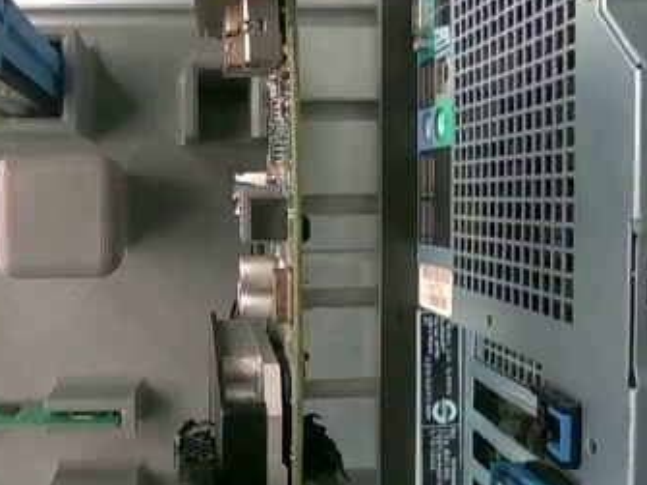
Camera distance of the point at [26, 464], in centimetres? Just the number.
30.8
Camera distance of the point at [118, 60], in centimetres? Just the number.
30.7
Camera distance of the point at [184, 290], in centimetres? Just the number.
31.6
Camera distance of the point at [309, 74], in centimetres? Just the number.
32.3
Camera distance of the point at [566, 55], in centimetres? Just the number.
19.6
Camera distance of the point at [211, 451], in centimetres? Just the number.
14.1
